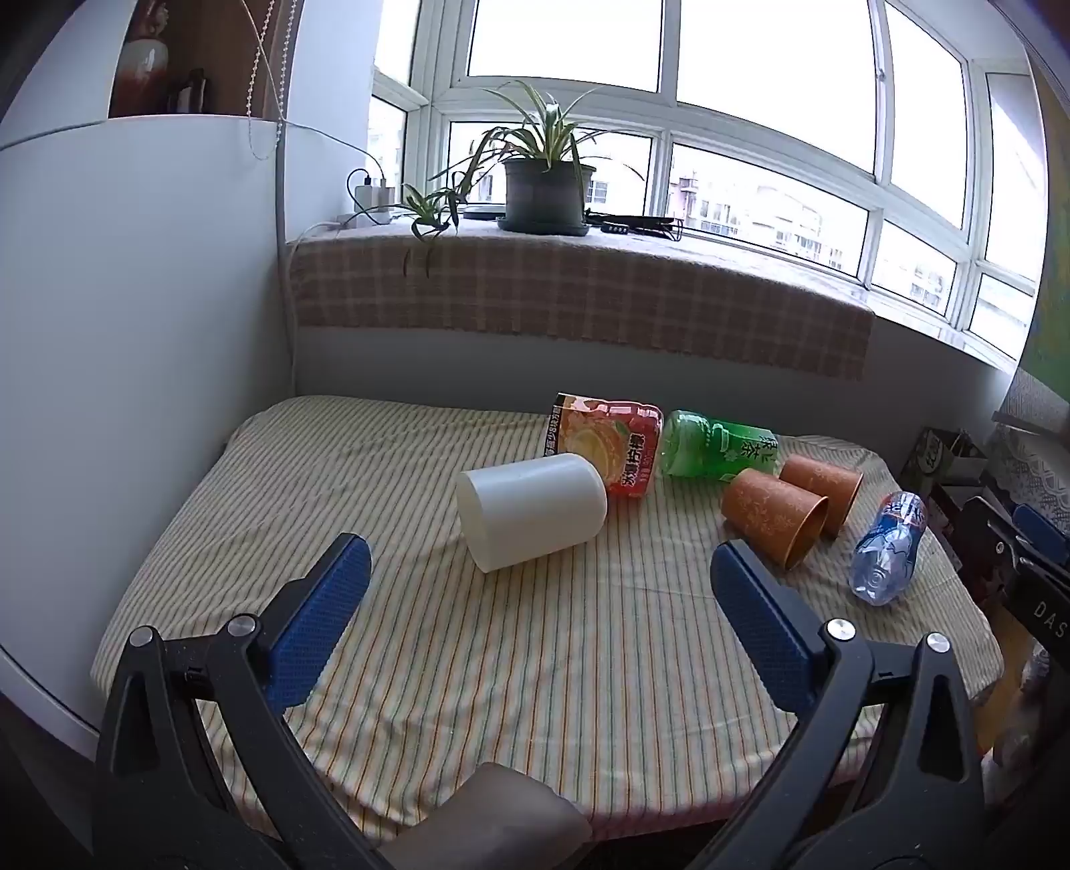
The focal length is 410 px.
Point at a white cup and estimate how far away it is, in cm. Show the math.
Location: (529, 508)
Edges: (524, 460), (542, 555)
Apparent span = √((542 − 524)² + (555 − 460)²) = 97 px
Real span ≈ 6.8 cm
Distance from the camera = focal length × real span ÷ apparent span = 410 × 6.8 ÷ 97 = 28.7 cm
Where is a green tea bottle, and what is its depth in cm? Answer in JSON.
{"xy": [696, 445], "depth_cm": 37.0}
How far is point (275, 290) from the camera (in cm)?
50.2
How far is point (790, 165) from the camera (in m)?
0.967
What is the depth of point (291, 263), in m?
0.497
